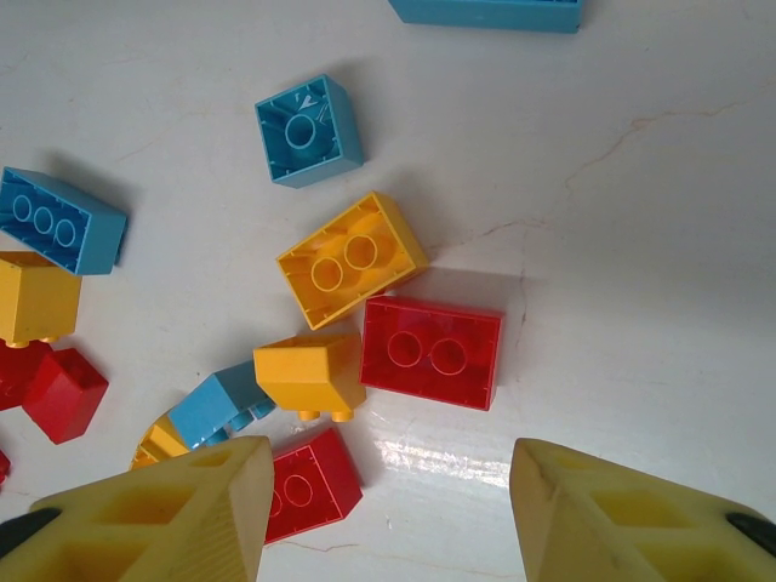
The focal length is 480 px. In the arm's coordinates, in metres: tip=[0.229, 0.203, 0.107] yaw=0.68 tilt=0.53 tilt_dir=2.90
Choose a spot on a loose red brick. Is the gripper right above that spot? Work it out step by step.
Loose red brick: pixel (431, 352)
Spot straight below the gripper: (463, 380)
Gap right in the image ≈ -0.012 m
Gap up in the image ≈ 0.009 m
Image right, in the arm's axes = (cos(yaw), sin(yaw)) = (cos(0.68), sin(0.68)) = (0.778, 0.629)
Image up, in the arm's axes = (-sin(yaw), cos(yaw)) = (-0.629, 0.778)
Move = gap right × image right + gap up × image up = -0.012 × (0.778, 0.629) + 0.009 × (-0.629, 0.778) = (-0.015, -0.001) m
New position = tip + move = (0.229, 0.203) + (-0.015, -0.001) = (0.214, 0.202) m
Distance to move = √((-0.015)² + (-0.001)²) = 0.015 m
Lined up (within 0.02 m)? 0.015 < 0.02, so yes
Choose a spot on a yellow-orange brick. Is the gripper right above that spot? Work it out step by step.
Yellow-orange brick: pixel (352, 258)
Spot straight below the gripper: (463, 380)
Gap right in the image ≈ -0.041 m
Gap up in the image ≈ 0.041 m
Image right, in the arm's axes = (cos(yaw), sin(yaw)) = (cos(0.68), sin(0.68)) = (0.778, 0.629)
Image up, in the arm's axes = (-sin(yaw), cos(yaw)) = (-0.629, 0.778)
Move = gap right × image right + gap up × image up = -0.041 × (0.778, 0.629) + 0.041 × (-0.629, 0.778) = (-0.058, 0.006) m
New position = tip + move = (0.229, 0.203) + (-0.058, 0.006) = (0.171, 0.209) m
Distance to move = √((-0.058)² + 0.006²) = 0.058 m
Lined up (within 0.02 m)? 0.058 ≥ 0.02, so no
